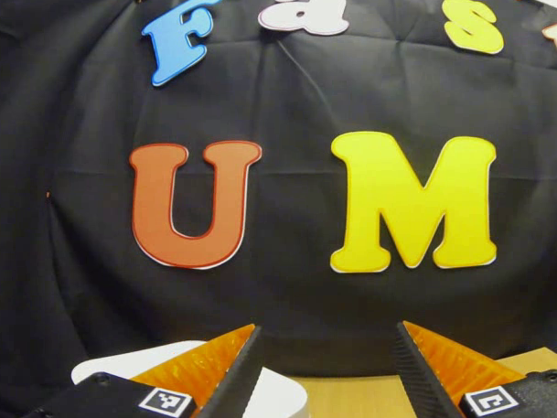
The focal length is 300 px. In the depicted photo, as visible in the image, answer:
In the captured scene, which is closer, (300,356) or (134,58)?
(300,356)

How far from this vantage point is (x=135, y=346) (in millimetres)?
629

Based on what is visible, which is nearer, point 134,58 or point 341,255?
point 341,255

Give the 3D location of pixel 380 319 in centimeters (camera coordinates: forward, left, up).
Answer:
(51.6, -19.2, -25.2)

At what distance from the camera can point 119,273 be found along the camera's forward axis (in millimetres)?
604

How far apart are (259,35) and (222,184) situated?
420 millimetres

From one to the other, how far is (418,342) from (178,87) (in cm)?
71.3

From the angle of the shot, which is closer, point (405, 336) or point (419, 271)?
point (405, 336)

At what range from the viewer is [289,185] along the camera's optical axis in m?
0.556

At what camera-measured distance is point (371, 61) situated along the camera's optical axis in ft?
1.797

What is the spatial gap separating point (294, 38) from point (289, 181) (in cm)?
39.0

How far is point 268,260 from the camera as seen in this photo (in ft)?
1.822

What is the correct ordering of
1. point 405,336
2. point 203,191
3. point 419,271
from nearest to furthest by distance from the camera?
point 405,336 < point 419,271 < point 203,191

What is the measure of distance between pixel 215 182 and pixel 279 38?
40.8 centimetres

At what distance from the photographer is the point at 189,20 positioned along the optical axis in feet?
2.053

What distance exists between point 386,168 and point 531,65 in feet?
1.810

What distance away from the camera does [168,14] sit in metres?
0.641

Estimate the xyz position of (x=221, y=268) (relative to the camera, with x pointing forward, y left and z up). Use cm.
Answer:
(57.0, 11.7, -13.3)

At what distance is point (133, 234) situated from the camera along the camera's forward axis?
0.606 m

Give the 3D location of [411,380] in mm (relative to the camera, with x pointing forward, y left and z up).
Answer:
(93, -51, -83)

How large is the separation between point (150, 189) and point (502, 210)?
2.457 ft

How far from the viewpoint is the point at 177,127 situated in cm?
60.8

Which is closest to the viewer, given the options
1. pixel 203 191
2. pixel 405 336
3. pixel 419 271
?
pixel 405 336
